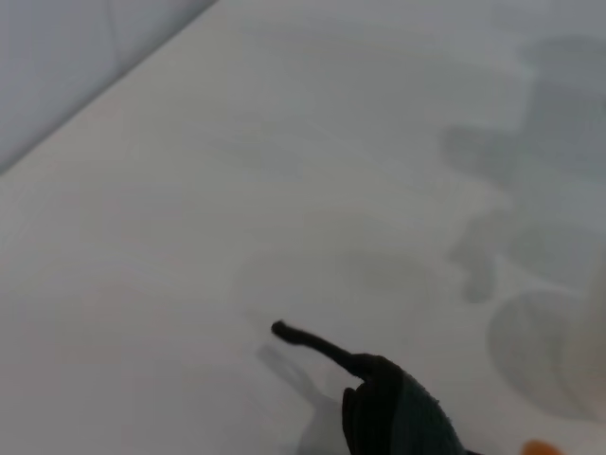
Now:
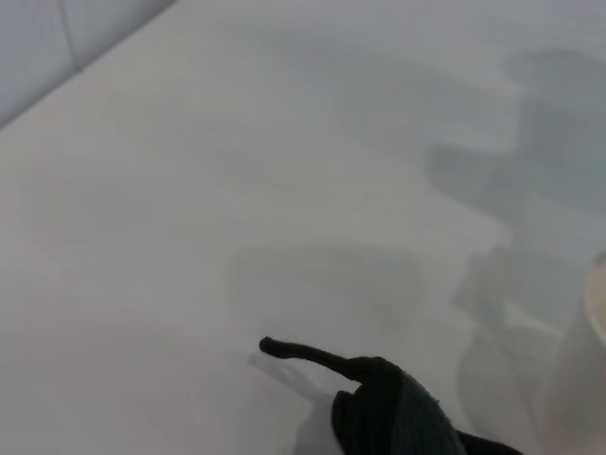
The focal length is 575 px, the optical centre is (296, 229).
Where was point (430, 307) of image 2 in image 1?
[457, 276]
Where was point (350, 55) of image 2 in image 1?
[367, 51]
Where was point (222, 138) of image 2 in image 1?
[253, 133]
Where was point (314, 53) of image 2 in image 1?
[333, 51]
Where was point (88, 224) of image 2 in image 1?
[139, 213]
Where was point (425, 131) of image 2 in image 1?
[443, 118]
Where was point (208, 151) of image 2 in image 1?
[242, 144]
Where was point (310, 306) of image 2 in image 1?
[346, 279]
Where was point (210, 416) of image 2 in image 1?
[265, 376]
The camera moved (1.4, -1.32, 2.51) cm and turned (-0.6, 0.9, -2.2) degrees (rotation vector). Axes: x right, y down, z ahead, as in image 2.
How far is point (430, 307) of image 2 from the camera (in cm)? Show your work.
Same point in image 1: (457, 276)
Lens distortion: small
Corrected for the turn = (457, 276) rotated by (0.6, -0.9, 2.2) degrees = (445, 276)
Shift in y = 276 - 307 = -31 px
Pixels from centre = 276 - 229 = 47 px
Depth = (focal length * move down - pixels from centre * move ahead) / shift = (575 * (-1.32) - 47 * 2.51) / (-31) = (-759 - 117.97) / (-31) = -876.97 / (-31) = 28.3 cm
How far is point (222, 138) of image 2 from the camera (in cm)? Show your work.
Same point in image 1: (253, 133)
Lens distortion: small
Corrected for the turn = (253, 133) rotated by (0.6, -0.9, 2.2) degrees = (248, 125)
Shift in x = 248 - 222 = 26 px
Pixels from centre = 248 - 296 = -48 px
Depth = (focal length * move right - pixels from centre * move ahead) / shift = (575 * 1.4 - (-48) * 2.51) / 26 = (805 - (-120.48)) / 26 = 925.48 / 26 = 35.6 cm
